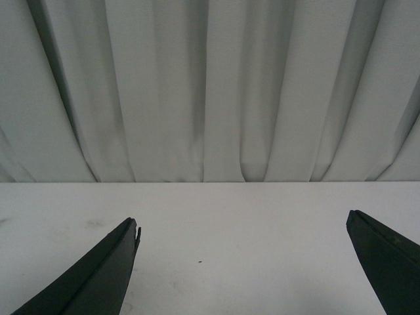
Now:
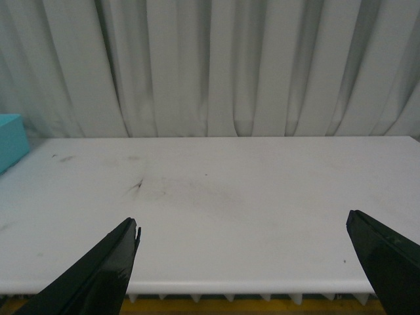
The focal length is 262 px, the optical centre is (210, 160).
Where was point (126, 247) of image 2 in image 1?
on the gripper
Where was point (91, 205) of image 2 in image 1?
[92, 206]
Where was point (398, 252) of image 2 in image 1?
on the gripper
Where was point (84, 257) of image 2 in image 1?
on the gripper
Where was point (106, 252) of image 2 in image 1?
on the gripper
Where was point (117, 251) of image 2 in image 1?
on the gripper
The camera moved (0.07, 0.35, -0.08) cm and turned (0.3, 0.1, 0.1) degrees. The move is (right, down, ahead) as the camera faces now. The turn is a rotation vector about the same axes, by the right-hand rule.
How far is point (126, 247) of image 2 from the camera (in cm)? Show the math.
Same point in image 1: it moves with the camera, so can't triangulate
Depth ≈ 8.8 cm
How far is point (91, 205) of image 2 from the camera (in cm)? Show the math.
Same point in image 1: (92, 206)
Lens distortion: small
Without the rotation = (92, 206) rotated by (-0.3, -0.1, -0.1) degrees = (91, 208)
Disparity in y = 208 - 205 = 3 px, too small to triangulate
Depth ≈ 50.5 cm
